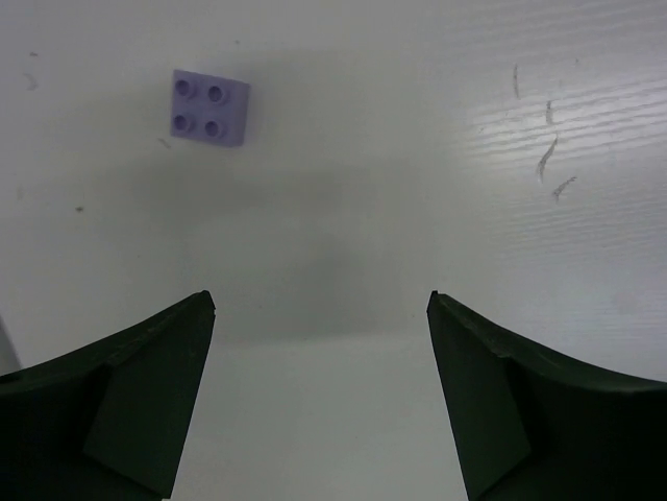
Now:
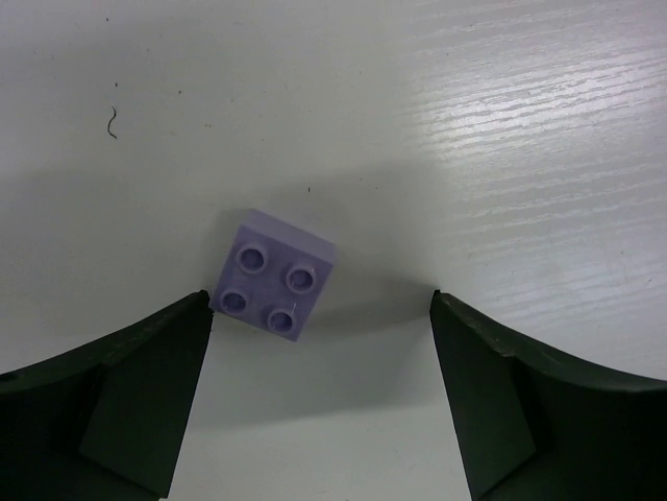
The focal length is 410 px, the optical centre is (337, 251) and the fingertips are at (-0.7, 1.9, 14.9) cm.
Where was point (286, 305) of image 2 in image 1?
[210, 115]
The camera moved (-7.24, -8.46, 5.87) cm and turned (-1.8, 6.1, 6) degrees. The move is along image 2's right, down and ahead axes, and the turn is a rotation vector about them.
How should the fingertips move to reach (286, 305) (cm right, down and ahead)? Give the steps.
Same point in image 1: (210, 115)
Lens distortion: small
With the camera's turn undone = (210, 115) rotated by (1.8, -6.1, -6) degrees = (143, 112)
Disparity in y = 112 - 305 = -193 px
Pixels from centre = 112 - 251 = -139 px
Depth = (focal length * move down - pixels from centre * move ahead) / disparity = (410 * (-8.46) - (-139) * 5.87) / (-193) = (-3468.6 - (-815.93)) / (-193) = -2652.67 / (-193) = 13.7 cm
Right of the camera = (x - centre x) * depth / focal length = (286 - 337) * 13.7 / 410 = -1.7 cm
Down from the camera = (y - centre y) * depth / focal length = (305 - 251) * 13.7 / 410 = 1.8 cm
From the fingertips = (right, down, depth) - fingertips = (-1.7, 1.8, 13.7) - (-0.7, 1.9, 14.9) = (-1.0, -0.1, -1.2) cm
Is that point where the fingertips would close? yes
